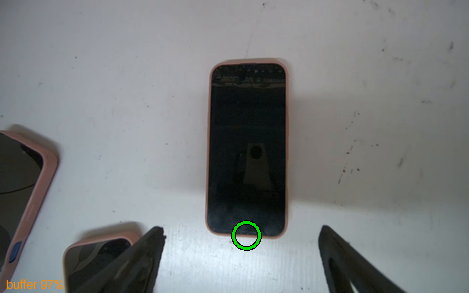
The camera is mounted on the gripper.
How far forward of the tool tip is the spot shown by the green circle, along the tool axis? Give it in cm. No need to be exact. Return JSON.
{"value_cm": 3}
